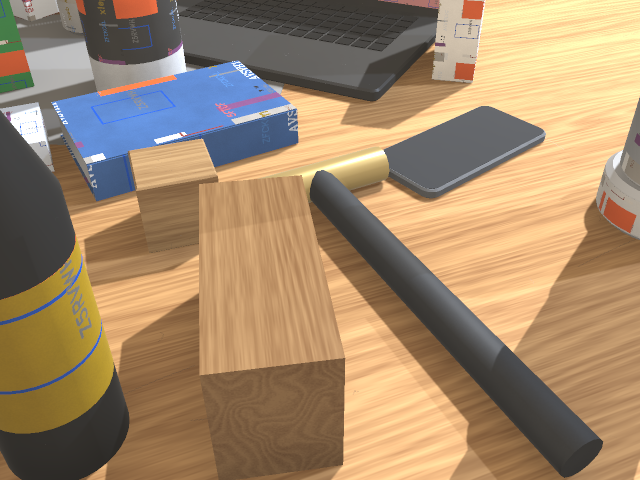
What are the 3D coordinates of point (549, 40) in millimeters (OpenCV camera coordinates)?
(258, -224, 736)

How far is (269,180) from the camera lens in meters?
0.372

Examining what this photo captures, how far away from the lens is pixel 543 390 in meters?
0.313

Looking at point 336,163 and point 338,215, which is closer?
point 338,215

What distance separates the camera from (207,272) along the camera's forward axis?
0.309 metres

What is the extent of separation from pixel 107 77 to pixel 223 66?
0.351ft

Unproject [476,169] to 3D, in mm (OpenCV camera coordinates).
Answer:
(121, -55, 506)

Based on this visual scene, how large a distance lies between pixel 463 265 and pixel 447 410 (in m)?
0.119

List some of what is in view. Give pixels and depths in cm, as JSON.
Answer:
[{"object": "cube", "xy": [171, 191], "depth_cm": 41.6}, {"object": "block", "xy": [267, 332], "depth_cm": 27.7}]

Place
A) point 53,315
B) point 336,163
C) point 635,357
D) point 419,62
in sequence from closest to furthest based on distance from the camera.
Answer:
1. point 53,315
2. point 635,357
3. point 336,163
4. point 419,62

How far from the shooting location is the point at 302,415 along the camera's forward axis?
284 millimetres

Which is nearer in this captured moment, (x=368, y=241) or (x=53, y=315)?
(x=53, y=315)

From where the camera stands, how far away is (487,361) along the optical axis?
1.086 feet

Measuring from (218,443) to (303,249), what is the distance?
9.8cm

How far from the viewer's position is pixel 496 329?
14.99 inches

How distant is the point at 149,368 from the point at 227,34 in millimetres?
471

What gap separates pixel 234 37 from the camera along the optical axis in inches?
28.23

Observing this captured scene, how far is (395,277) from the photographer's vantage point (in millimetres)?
389
